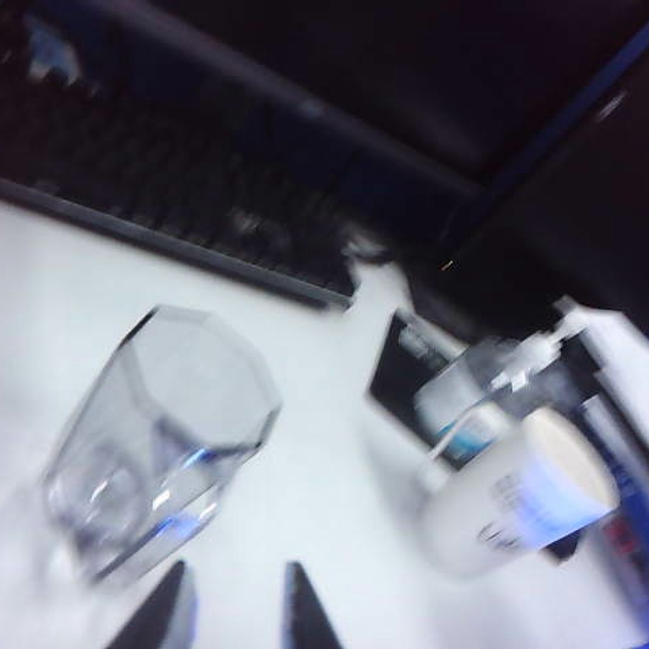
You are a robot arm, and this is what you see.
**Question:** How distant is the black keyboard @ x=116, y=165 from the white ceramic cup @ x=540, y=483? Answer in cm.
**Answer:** 38.7 centimeters

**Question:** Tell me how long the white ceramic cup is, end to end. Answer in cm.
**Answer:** 14.5 centimeters

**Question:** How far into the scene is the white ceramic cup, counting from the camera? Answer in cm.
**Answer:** 41.6 centimeters

